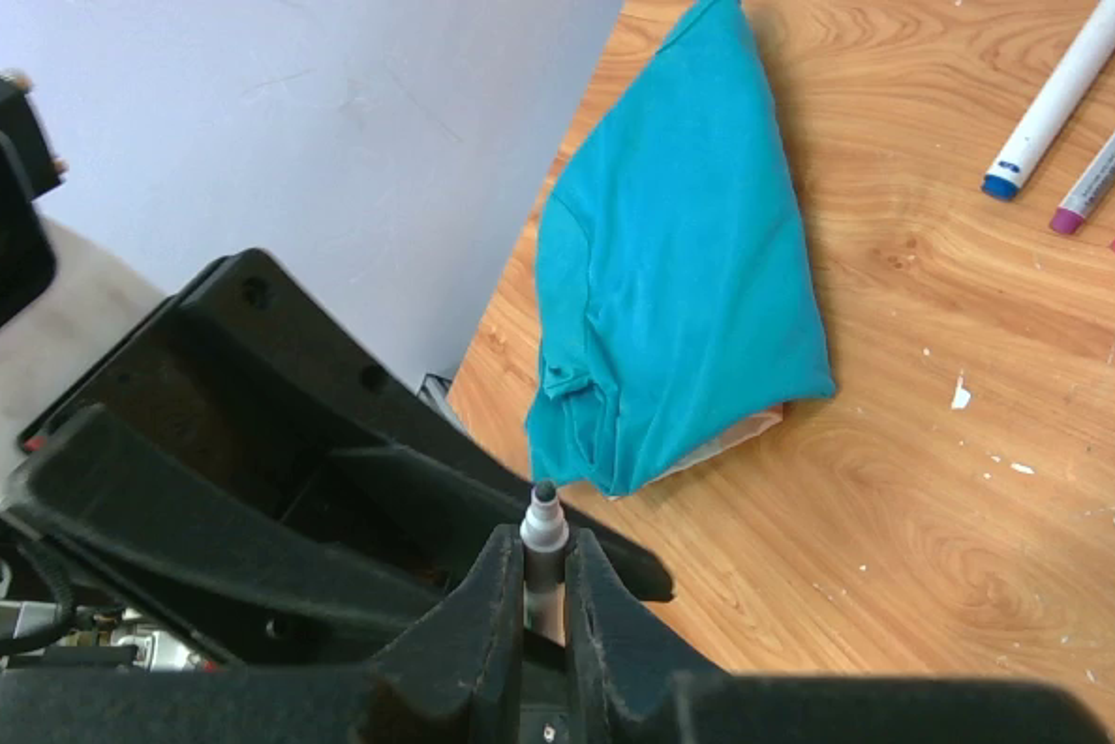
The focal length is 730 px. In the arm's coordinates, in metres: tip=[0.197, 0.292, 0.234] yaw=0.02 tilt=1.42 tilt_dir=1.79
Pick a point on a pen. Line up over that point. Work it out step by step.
Pen: pixel (543, 521)
Going straight down, the gripper lands at: (1012, 660)
Offset right in the picture ≈ 0.017 m, after correcting for the viewing angle (in raw pixels, the point is left of the landing spot)
Offset up in the picture ≈ -0.001 m
Picture right, in the arm's axes = (cos(yaw), sin(yaw)) = (cos(0.02), sin(0.02)) = (1.000, 0.020)
Picture up, in the arm's axes = (-sin(yaw), cos(yaw)) = (-0.020, 1.000)
Move = offset right * picture right + offset up * picture up = 0.017 * (1.000, 0.020) + (-0.001) * (-0.020, 1.000) = (0.017, -0.001) m
Target = tip + move = (0.197, 0.292) + (0.017, -0.001) = (0.214, 0.291) m
Distance to move = sqrt(0.017^2 + (-0.001)^2) = 0.017 m
Lined up to begin with (within 0.02 m)? 0.017 < 0.02, so yes
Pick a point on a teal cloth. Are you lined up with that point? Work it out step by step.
Teal cloth: pixel (680, 282)
Going straight down, the gripper lands at: (1012, 660)
Offset right in the picture ≈ -0.119 m
Offset up in the picture ≈ 0.240 m
Picture right, in the arm's axes = (cos(yaw), sin(yaw)) = (cos(0.02), sin(0.02)) = (1.000, 0.020)
Picture up, in the arm's axes = (-sin(yaw), cos(yaw)) = (-0.020, 1.000)
Move = offset right * picture right + offset up * picture up = -0.119 * (1.000, 0.020) + 0.240 * (-0.020, 1.000) = (-0.124, 0.238) m
Target = tip + move = (0.197, 0.292) + (-0.124, 0.238) = (0.073, 0.530) m
Distance to move = sqrt((-0.124)^2 + 0.238^2) = 0.268 m
Lined up (within 0.02 m)? 0.268 >= 0.02, so no
